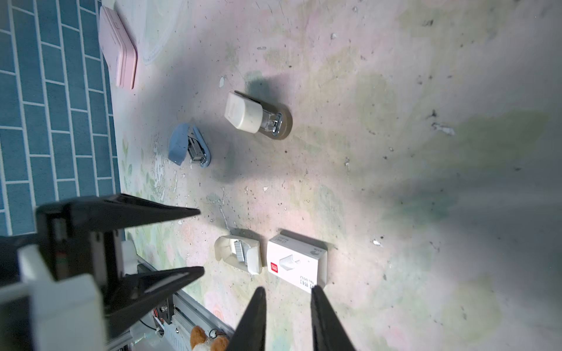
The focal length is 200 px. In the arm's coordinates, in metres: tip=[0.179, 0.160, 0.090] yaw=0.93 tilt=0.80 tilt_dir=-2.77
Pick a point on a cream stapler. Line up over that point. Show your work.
Cream stapler: at (255, 117)
Where the gripper would land: (350, 246)
Offset right in the picture ≈ -0.058 m
Offset up in the picture ≈ 0.093 m
Picture right, in the arm's axes = (cos(yaw), sin(yaw)) = (cos(0.93), sin(0.93)) = (0.598, 0.802)
Picture up, in the arm's axes = (-sin(yaw), cos(yaw)) = (-0.802, 0.598)
Move = offset right × picture right + offset up × picture up = -0.058 × (0.598, 0.802) + 0.093 × (-0.802, 0.598) = (-0.109, 0.009) m
Target = tip + move = (0.179, 0.160) + (-0.109, 0.009) = (0.070, 0.169) m
Distance to move = √((-0.109)² + 0.009²) = 0.109 m
Lined up to begin with (within 0.02 m)? 0.109 ≥ 0.02, so no
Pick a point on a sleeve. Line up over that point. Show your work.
Sleeve: at (296, 262)
Where the gripper would land: (350, 246)
Offset right in the picture ≈ -0.039 m
Offset up in the picture ≈ -0.018 m
Picture right, in the arm's axes = (cos(yaw), sin(yaw)) = (cos(0.93), sin(0.93)) = (0.598, 0.802)
Picture up, in the arm's axes = (-sin(yaw), cos(yaw)) = (-0.802, 0.598)
Move = offset right × picture right + offset up × picture up = -0.039 × (0.598, 0.802) + (-0.018) × (-0.802, 0.598) = (-0.009, -0.042) m
Target = tip + move = (0.179, 0.160) + (-0.009, -0.042) = (0.170, 0.118) m
Distance to move = √((-0.009)² + (-0.042)²) = 0.043 m
Lined up to begin with (within 0.02 m)? 0.043 ≥ 0.02, so no
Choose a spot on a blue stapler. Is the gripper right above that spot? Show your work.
Blue stapler: at (188, 148)
Where the gripper would land: (350, 246)
Offset right in the picture ≈ -0.196 m
Offset up in the picture ≈ 0.080 m
Picture right, in the arm's axes = (cos(yaw), sin(yaw)) = (cos(0.93), sin(0.93)) = (0.598, 0.802)
Picture up, in the arm's axes = (-sin(yaw), cos(yaw)) = (-0.802, 0.598)
Move = offset right × picture right + offset up × picture up = -0.196 × (0.598, 0.802) + 0.080 × (-0.802, 0.598) = (-0.181, -0.109) m
Target = tip + move = (0.179, 0.160) + (-0.181, -0.109) = (-0.002, 0.051) m
Distance to move = √((-0.181)² + (-0.109)²) = 0.211 m
Lined up (within 0.02 m)? 0.211 ≥ 0.02, so no
